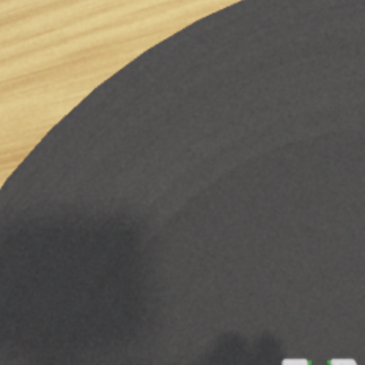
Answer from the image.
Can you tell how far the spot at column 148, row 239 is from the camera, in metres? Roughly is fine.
0.19
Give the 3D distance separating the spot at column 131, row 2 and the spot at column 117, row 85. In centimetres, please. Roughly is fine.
8
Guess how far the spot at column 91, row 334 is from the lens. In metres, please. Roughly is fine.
0.18
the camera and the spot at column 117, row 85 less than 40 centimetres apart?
yes
